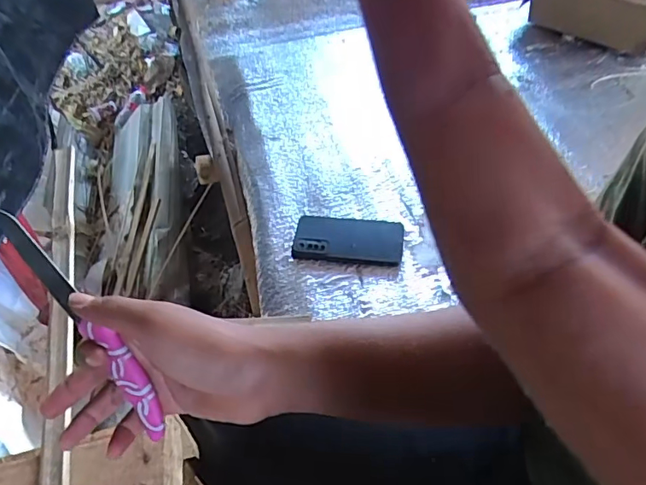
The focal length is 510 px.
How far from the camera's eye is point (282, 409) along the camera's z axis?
308 mm

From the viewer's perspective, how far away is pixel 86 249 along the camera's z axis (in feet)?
5.107

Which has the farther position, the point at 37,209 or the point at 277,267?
the point at 37,209

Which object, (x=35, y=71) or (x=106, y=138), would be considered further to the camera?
(x=106, y=138)

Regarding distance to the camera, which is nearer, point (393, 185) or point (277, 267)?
point (277, 267)

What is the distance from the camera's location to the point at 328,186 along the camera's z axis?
82.8cm

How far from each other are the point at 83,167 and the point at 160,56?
738mm

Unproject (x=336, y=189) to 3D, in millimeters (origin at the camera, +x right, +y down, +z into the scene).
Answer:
(21, -87, 827)

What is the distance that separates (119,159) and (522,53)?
1382 mm

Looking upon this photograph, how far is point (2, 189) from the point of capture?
91.5 cm

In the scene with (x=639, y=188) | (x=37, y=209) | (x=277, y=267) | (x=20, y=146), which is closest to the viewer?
(x=639, y=188)

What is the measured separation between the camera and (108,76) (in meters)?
2.208

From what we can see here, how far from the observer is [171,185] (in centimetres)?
158.4

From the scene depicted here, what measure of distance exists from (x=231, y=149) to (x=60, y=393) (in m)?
0.683

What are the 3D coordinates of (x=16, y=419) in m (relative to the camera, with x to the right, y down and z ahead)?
(-0.592, 0.342, 0.938)

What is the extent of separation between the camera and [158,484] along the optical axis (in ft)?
1.250

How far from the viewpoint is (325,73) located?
123.5cm

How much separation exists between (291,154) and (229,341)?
0.636m

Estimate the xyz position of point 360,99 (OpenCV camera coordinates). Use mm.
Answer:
(95, -370, 1320)

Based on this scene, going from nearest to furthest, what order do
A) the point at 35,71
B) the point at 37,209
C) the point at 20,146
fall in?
the point at 20,146 → the point at 35,71 → the point at 37,209

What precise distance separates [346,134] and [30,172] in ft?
2.542

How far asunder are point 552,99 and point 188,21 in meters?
0.906

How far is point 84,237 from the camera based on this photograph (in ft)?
5.123
